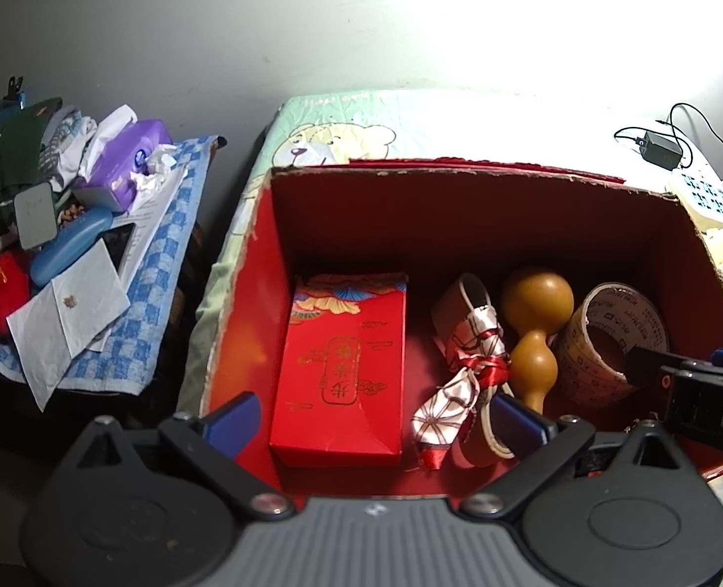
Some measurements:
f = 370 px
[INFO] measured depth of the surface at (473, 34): 17in
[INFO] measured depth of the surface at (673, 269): 8in
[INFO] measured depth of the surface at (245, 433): 5in
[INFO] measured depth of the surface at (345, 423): 8in
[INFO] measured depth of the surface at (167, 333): 19in
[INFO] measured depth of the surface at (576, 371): 9in
